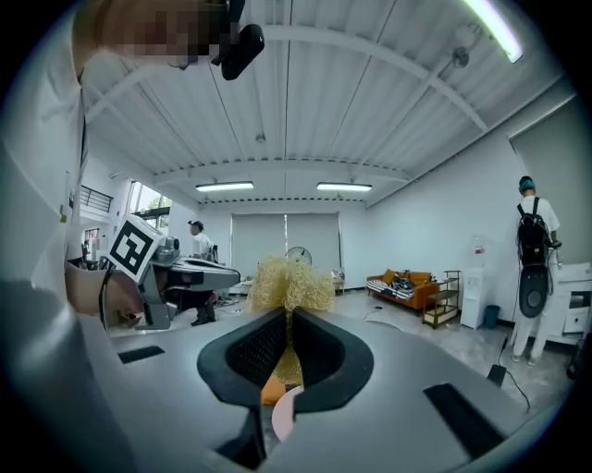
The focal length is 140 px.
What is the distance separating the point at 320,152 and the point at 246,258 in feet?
10.558

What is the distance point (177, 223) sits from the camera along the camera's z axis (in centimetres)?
305.1

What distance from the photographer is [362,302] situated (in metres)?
2.780

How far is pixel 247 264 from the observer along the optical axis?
12.533 feet

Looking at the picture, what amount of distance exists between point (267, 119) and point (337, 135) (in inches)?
37.55

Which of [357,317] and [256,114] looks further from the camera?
[357,317]

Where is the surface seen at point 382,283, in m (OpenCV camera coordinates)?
(2.023, 1.082, 2.878)

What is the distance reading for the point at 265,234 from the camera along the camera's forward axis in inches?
156.32

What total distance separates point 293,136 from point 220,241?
10.991 feet

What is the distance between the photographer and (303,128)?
1560mm

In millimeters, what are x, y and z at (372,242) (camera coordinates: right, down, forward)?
(2324, 171, 3941)

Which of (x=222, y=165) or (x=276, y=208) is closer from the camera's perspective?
(x=222, y=165)

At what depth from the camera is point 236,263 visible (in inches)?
149.70

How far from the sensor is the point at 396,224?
2.982m

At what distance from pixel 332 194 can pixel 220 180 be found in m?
2.794

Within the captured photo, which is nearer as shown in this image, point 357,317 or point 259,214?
point 357,317

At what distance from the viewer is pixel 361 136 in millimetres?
1628

